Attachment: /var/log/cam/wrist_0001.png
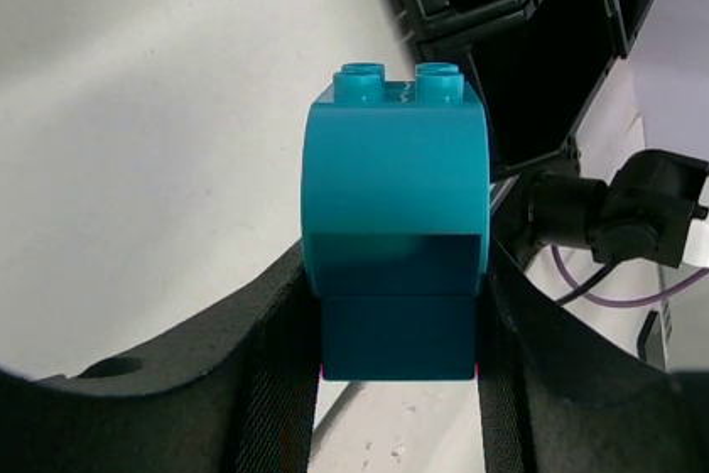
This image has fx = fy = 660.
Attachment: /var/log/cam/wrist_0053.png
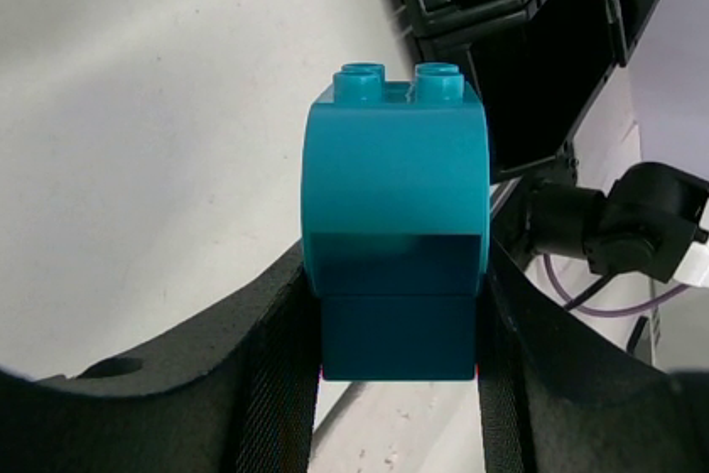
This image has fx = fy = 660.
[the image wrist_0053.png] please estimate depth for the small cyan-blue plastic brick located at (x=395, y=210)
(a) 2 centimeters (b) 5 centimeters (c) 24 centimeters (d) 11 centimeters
d
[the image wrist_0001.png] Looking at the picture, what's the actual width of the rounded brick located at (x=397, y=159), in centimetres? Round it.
3 centimeters
